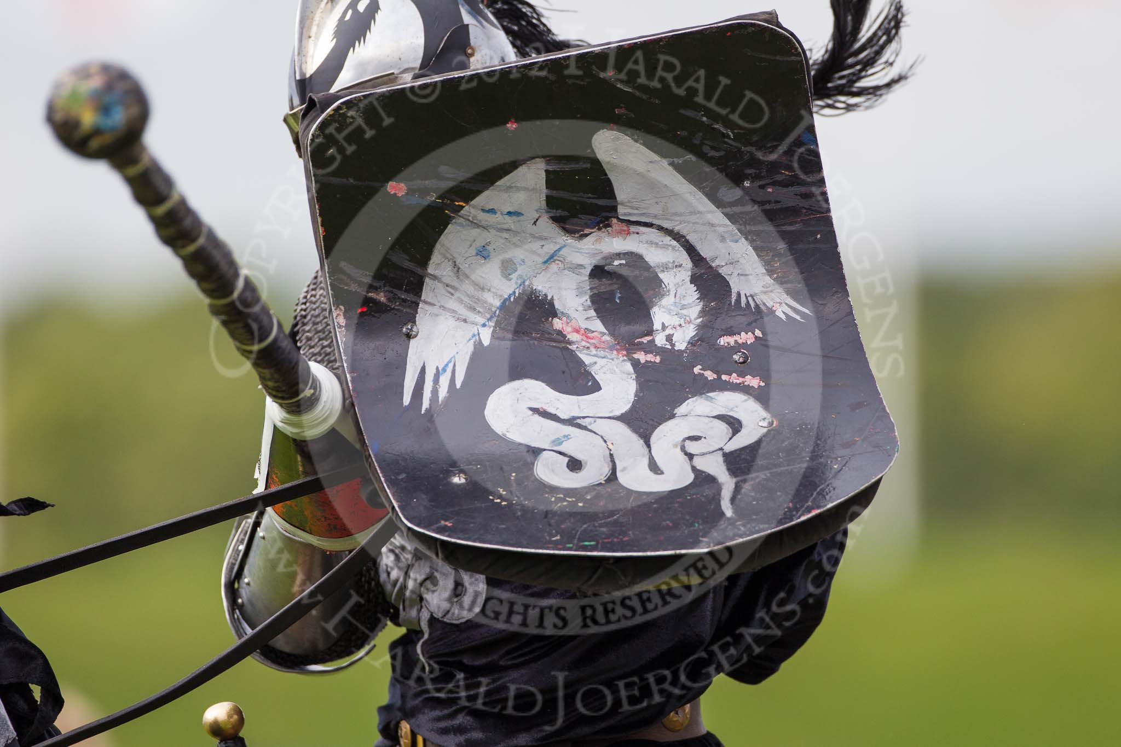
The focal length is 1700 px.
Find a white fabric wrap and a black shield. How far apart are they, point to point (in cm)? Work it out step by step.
White fabric wrap: at (316, 413), depth ≈ 153.5 cm
Black shield: at (599, 300), depth ≈ 163.8 cm
Offset across the image ≈ 27.9 cm
Depth offset = 163.8 - 153.5 = 10.3 cm
Distance = √(offset across the image² + depth offset²) = √(27.9² + 10.3²) = 29.7 cm
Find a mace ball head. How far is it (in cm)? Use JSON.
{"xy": [98, 110], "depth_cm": 118.0}
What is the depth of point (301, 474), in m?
1.663
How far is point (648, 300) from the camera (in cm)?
164.1
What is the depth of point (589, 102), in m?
1.611
